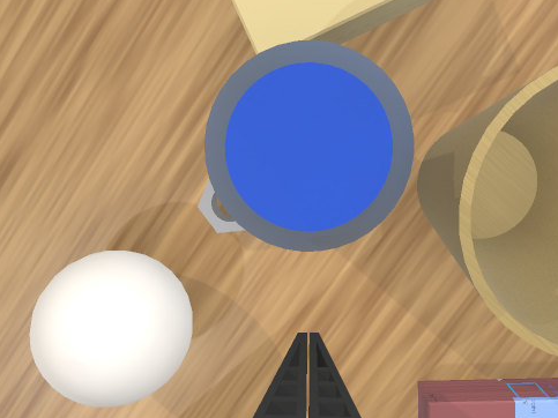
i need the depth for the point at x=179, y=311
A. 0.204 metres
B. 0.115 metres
A
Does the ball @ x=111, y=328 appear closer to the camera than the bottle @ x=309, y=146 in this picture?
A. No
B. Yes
A
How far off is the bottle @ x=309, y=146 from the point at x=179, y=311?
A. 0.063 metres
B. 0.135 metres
B
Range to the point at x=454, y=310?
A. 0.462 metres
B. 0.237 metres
B
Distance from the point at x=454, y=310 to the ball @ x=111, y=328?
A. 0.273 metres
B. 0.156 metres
B
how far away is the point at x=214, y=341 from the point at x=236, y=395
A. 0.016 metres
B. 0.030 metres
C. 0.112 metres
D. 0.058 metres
B
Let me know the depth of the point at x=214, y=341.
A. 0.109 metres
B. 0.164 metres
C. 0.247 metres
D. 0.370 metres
C
